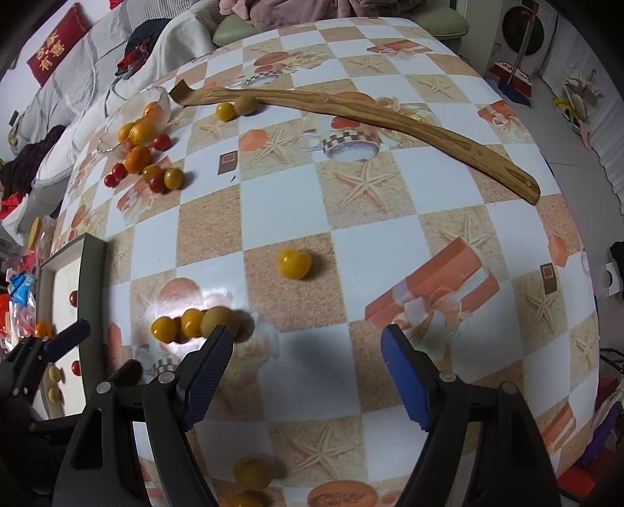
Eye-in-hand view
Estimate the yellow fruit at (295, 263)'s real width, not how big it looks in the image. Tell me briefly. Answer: The estimated width of the yellow fruit at (295, 263) is 2.2 centimeters.
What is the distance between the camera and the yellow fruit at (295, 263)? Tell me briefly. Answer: In camera coordinates, the yellow fruit at (295, 263) has a depth of 14.9 centimeters.
